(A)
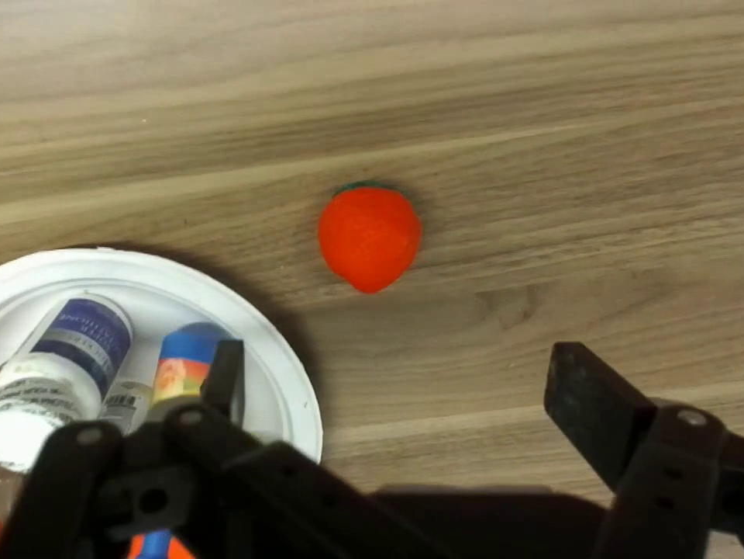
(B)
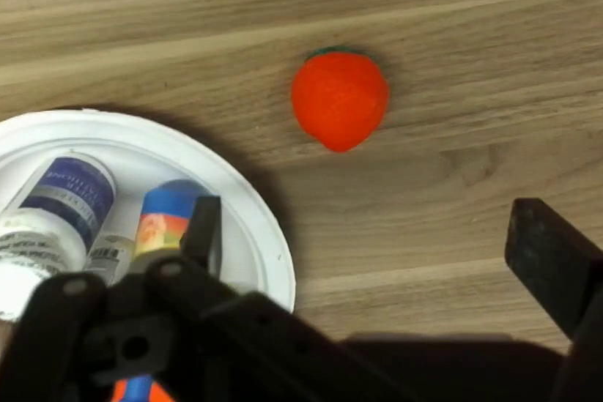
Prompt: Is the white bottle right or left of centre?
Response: left

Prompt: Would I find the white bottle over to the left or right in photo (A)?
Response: left

